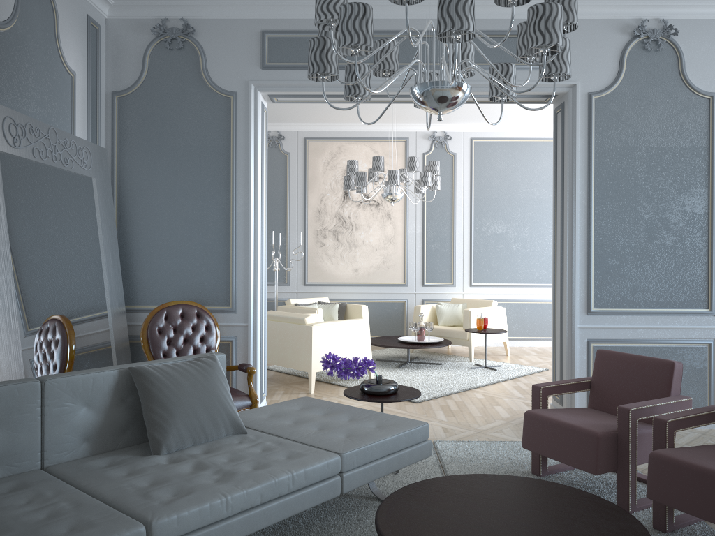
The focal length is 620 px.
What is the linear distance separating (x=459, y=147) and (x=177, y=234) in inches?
178

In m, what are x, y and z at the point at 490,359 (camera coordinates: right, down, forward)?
(1.44, 1.11, 6.68)

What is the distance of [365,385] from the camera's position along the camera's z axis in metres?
3.22

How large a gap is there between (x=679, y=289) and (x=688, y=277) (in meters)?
0.10

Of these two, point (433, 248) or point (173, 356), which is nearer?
point (173, 356)

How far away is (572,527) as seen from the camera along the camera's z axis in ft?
6.57

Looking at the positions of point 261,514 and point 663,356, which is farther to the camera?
point 663,356

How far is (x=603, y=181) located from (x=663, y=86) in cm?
73

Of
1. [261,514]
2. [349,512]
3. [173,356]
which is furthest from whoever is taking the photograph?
[173,356]

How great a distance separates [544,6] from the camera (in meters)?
1.98

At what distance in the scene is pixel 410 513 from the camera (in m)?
2.11

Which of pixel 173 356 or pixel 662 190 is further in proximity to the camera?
pixel 662 190

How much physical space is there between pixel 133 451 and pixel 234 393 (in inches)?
49.4

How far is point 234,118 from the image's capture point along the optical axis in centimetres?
403

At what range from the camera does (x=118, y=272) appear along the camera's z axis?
12.8ft

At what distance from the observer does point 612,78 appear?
158 inches

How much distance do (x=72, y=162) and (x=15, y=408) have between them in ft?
5.76

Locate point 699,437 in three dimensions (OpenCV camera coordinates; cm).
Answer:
(212, 112, 384)

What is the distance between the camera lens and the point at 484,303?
7038 millimetres

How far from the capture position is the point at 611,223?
13.2 ft

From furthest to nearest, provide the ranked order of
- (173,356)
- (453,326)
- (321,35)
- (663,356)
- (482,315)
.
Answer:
(453,326) > (482,315) > (663,356) > (173,356) > (321,35)

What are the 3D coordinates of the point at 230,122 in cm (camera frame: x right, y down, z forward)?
(-83, -88, 405)

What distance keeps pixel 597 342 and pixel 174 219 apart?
2864 mm
